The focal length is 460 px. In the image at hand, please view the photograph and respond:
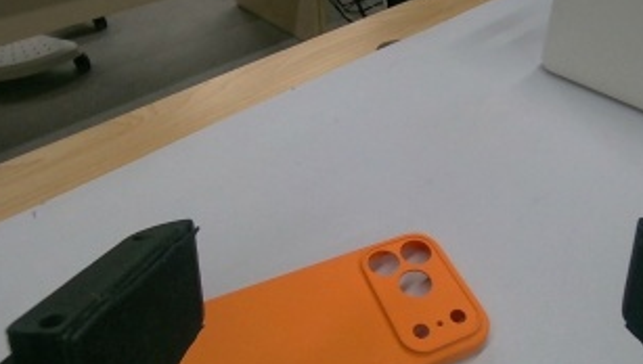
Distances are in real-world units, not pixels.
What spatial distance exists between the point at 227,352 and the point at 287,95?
23.5 centimetres

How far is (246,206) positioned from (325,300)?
97mm

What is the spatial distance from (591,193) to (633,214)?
0.028 metres

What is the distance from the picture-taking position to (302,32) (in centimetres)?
177.4

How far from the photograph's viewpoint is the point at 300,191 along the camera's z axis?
0.304m

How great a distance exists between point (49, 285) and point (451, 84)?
324 millimetres

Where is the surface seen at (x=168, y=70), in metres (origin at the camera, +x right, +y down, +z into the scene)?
(-0.534, -0.393, 1.687)

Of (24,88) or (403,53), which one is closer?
(403,53)

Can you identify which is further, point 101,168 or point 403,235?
point 101,168

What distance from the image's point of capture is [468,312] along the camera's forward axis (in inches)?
8.42

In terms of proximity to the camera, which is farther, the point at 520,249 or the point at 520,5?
the point at 520,5

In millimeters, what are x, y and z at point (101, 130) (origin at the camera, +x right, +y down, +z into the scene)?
(-184, -43, 405)

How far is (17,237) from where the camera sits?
0.954 feet

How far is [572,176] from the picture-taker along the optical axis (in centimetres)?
29.5

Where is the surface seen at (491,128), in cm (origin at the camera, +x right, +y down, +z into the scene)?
(13.0, -4.1, 33.9)

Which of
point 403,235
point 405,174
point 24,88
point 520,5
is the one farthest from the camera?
point 24,88

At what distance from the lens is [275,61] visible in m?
0.479

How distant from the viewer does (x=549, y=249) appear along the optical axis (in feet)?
0.827

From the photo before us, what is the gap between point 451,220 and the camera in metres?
0.275

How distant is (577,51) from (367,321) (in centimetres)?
29.5

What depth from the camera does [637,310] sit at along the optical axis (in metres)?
0.081

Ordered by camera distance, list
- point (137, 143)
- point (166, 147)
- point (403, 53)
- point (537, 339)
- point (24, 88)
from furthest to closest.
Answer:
1. point (24, 88)
2. point (403, 53)
3. point (137, 143)
4. point (166, 147)
5. point (537, 339)

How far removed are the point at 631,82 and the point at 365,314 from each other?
288mm
